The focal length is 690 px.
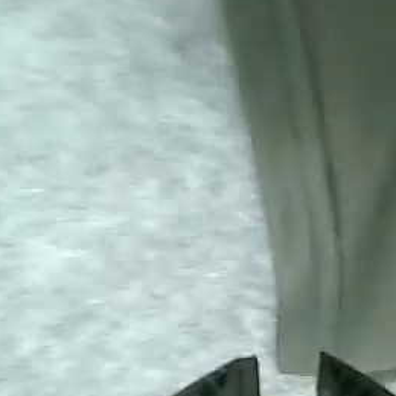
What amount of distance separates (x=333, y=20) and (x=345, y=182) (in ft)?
0.134

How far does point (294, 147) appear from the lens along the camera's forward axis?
0.181 metres

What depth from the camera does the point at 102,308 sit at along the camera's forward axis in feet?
0.662

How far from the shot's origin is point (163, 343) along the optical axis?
0.659 ft

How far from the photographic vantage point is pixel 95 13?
181mm

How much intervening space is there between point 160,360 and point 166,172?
0.184 ft

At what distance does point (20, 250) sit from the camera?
20.1cm

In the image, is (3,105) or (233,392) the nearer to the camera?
(233,392)

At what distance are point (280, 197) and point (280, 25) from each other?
44 millimetres

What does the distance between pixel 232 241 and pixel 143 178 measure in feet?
0.095

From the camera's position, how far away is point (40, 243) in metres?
0.200

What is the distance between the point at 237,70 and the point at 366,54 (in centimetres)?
3.3

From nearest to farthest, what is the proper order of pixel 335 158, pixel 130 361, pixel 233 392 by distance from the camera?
pixel 233 392, pixel 335 158, pixel 130 361

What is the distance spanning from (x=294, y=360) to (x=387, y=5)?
0.327ft

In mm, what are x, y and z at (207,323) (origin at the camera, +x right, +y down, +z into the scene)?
(3, 36, 197)

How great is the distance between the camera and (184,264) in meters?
0.194

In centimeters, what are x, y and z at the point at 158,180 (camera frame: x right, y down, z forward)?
(-1.0, -0.5, 19.0)

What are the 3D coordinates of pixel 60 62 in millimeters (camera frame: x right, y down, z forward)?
(-34, -34, 186)

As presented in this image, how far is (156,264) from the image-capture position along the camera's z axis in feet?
0.642

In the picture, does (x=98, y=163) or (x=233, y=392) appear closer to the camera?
(x=233, y=392)

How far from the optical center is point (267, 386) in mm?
199

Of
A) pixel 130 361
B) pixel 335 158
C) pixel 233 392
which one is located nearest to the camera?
pixel 233 392
